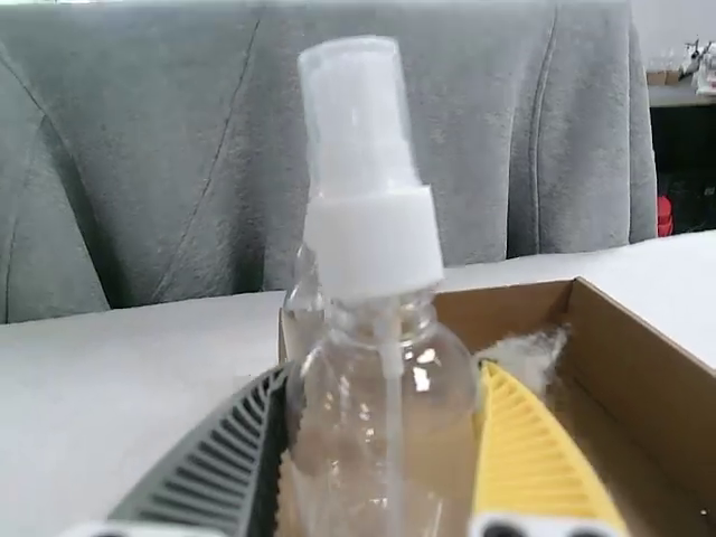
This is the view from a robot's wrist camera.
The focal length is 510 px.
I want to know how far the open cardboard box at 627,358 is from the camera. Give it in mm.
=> 239
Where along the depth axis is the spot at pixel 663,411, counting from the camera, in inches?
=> 8.6
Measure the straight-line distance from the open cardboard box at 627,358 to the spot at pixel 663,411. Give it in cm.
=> 2.8
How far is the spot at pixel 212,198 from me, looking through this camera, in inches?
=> 14.3
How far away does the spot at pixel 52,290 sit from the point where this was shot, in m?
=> 0.368
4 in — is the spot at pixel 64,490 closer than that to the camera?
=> no
